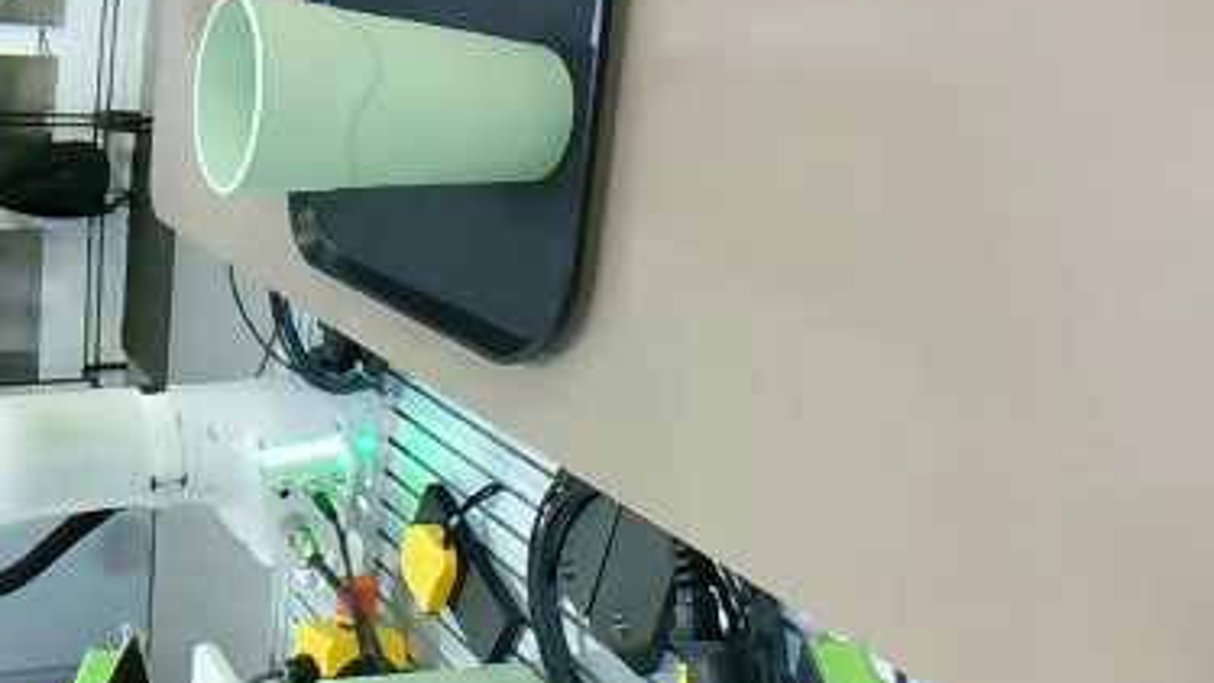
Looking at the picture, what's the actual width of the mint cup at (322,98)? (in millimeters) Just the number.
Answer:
73
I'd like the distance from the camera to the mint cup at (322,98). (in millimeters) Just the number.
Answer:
459
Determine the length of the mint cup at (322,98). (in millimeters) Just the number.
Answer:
173
